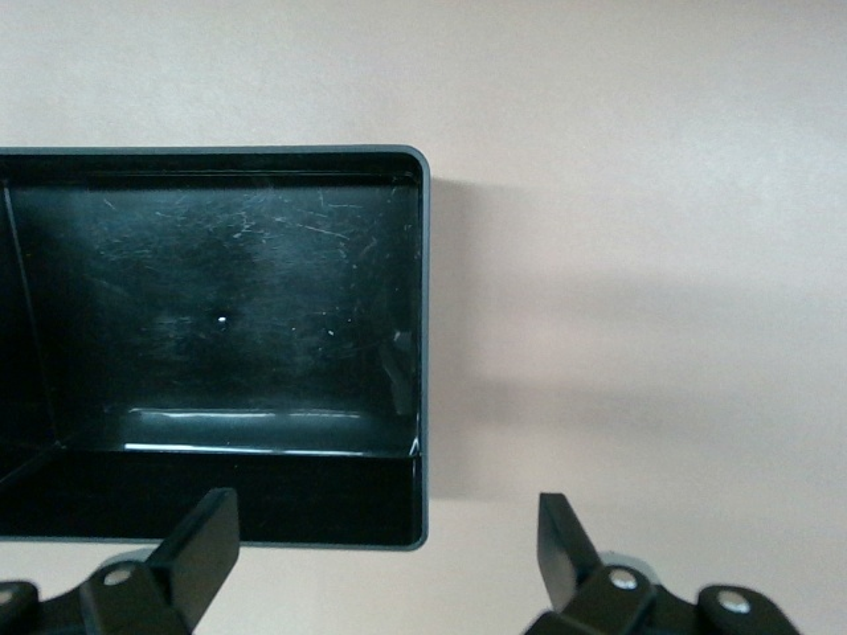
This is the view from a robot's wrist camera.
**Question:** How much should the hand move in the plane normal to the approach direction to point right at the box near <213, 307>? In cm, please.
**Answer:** 15.0 centimeters left; 4.2 centimeters up

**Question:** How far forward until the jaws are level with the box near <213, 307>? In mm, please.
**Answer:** Roughly 236 millimeters

